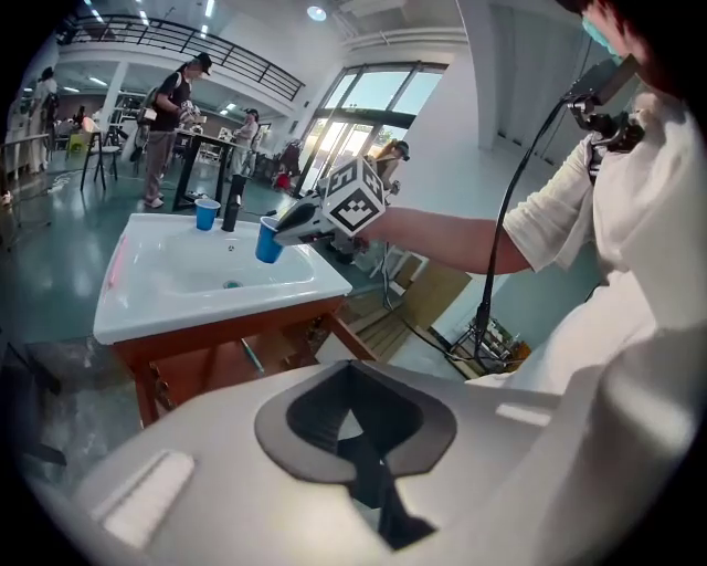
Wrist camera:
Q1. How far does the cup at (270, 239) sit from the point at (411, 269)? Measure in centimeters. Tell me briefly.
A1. It comes to 229 centimetres.

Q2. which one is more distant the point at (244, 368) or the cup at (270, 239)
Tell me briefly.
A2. The point at (244, 368) is deeper.

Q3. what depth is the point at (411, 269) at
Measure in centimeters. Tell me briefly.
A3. 233 centimetres.

